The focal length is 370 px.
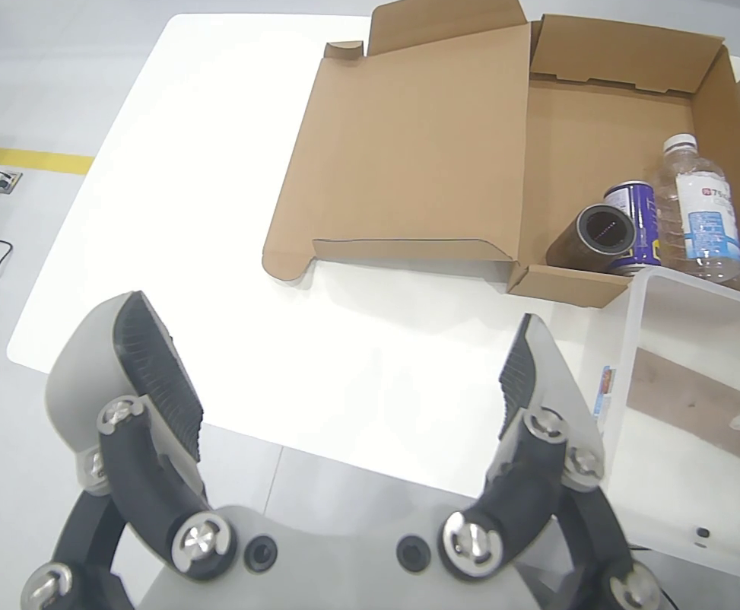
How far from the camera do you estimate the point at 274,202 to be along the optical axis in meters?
0.438

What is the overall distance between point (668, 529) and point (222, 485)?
1027mm

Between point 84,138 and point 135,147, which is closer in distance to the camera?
point 135,147

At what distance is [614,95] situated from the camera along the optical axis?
45.0cm

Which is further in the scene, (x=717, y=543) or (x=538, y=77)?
(x=538, y=77)

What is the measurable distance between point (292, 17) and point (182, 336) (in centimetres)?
51.1

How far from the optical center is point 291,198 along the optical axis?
431mm

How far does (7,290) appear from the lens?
1.295 meters

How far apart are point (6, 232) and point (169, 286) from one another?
1.678 meters

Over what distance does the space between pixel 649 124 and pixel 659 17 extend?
1808mm

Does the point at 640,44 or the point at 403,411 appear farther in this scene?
the point at 640,44

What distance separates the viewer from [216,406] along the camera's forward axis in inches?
14.64

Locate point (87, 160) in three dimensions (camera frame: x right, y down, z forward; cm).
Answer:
(-126.3, -64.7, 147.2)

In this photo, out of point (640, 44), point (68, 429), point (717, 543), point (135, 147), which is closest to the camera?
point (68, 429)

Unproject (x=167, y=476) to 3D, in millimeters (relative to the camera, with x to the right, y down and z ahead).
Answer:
(-42, 36, 72)

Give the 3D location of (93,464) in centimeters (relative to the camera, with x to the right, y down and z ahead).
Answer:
(-6.3, 3.7, 7.7)

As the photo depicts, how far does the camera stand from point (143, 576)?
983 mm

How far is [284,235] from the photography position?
1.365 ft

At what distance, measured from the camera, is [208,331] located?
1.299 ft

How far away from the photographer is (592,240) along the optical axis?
0.324 m

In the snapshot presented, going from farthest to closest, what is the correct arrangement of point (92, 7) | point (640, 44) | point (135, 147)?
point (92, 7)
point (135, 147)
point (640, 44)

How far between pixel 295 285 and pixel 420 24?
0.362 m

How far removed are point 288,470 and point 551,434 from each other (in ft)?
3.473
